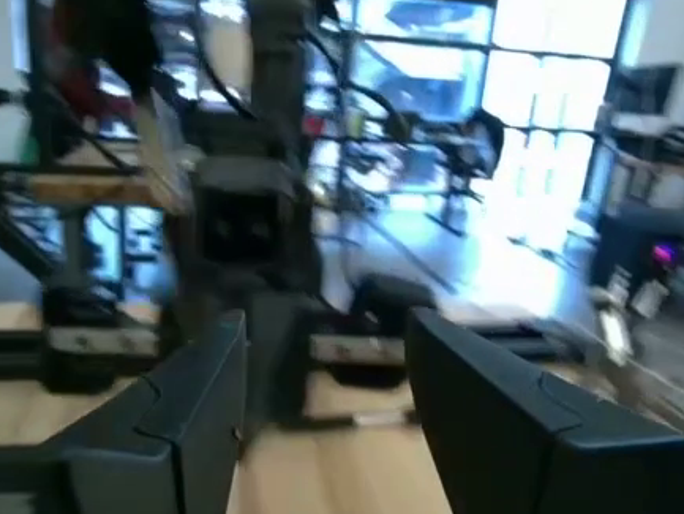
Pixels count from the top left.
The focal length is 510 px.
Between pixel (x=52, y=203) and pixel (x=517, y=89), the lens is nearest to pixel (x=52, y=203).
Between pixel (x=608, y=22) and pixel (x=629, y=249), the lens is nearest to pixel (x=629, y=249).
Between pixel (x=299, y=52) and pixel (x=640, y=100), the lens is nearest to pixel (x=299, y=52).
